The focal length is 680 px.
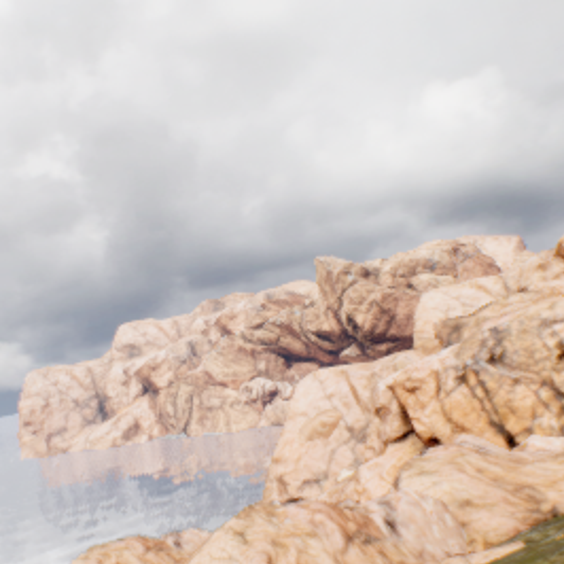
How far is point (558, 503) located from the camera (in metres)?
41.1

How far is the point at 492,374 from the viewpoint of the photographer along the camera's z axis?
66760 mm

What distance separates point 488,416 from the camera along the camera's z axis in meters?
66.7

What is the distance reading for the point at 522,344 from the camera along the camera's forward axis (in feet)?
221

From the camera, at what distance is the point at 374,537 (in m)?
34.3

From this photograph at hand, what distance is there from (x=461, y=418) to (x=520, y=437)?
5.73m

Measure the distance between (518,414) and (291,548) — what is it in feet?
130

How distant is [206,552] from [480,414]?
41954 millimetres

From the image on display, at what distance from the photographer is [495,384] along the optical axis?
218 ft

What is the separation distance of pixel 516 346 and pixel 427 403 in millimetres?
10606

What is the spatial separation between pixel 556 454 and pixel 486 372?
1926cm

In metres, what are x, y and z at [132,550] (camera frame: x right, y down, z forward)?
(-12.80, 22.88, 54.86)

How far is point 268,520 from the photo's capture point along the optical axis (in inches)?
1301

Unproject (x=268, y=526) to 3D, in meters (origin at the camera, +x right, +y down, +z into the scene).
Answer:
(-0.83, 12.02, 32.41)

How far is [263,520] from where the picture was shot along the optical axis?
33019mm

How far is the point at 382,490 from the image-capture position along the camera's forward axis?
233 ft

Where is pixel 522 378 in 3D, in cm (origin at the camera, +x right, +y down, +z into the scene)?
(2156, 928, 6544)

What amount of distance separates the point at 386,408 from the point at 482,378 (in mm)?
14295
